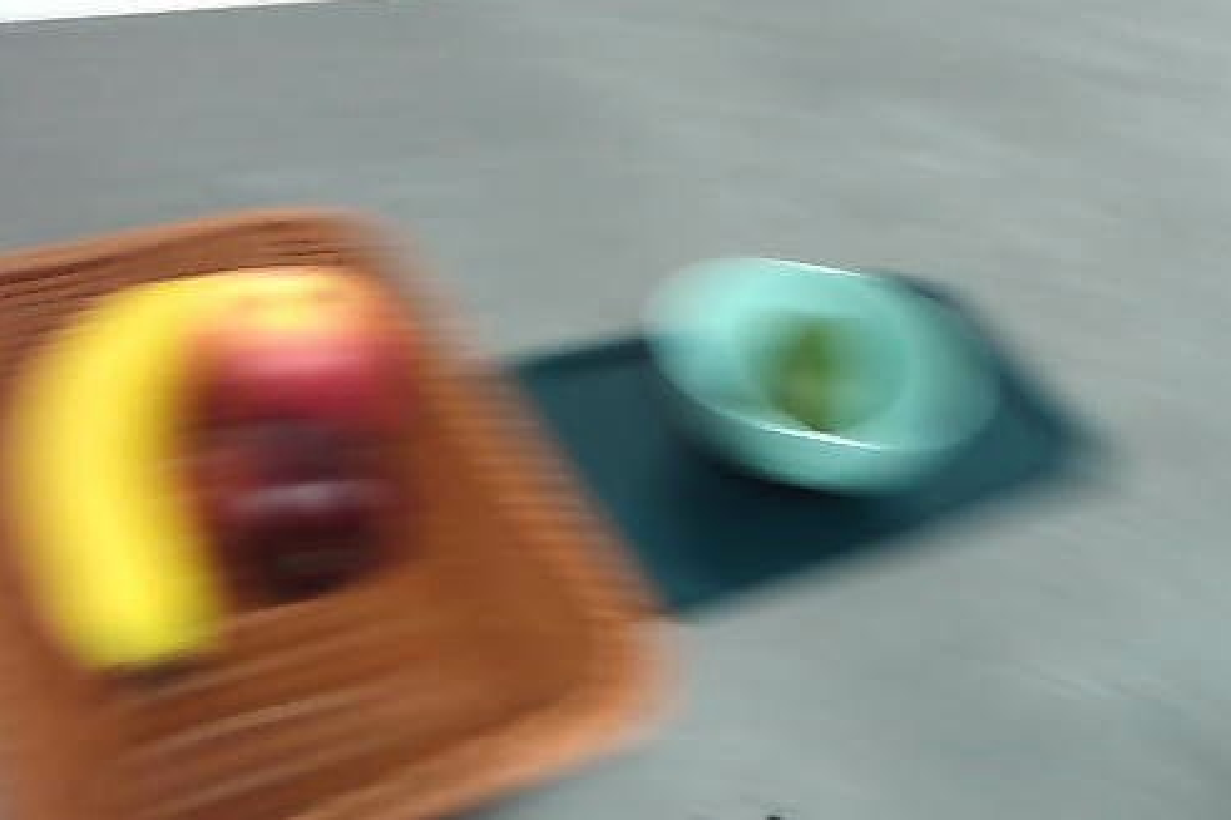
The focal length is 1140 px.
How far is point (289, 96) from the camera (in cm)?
65.1
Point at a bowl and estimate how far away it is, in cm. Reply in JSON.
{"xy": [828, 379], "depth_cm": 49.5}
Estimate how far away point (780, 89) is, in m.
0.748
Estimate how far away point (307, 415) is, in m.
0.418
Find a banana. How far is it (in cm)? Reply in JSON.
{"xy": [109, 542], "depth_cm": 37.6}
